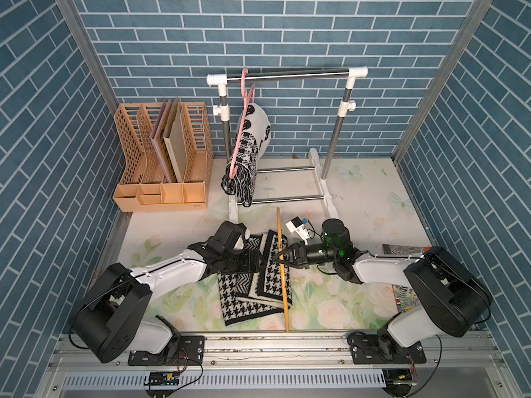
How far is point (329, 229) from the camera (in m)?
0.71
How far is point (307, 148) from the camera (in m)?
1.23
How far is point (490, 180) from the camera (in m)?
0.78
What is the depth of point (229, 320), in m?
0.79
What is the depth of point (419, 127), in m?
1.11
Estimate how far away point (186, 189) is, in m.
1.04
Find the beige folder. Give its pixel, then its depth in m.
(175, 145), 0.898 m
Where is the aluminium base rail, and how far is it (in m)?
(472, 366), 0.741 m
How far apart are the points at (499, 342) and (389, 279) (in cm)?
48.6
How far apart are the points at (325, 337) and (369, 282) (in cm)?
26.1
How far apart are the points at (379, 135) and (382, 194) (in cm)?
26.5
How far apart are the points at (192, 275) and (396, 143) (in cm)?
106.7
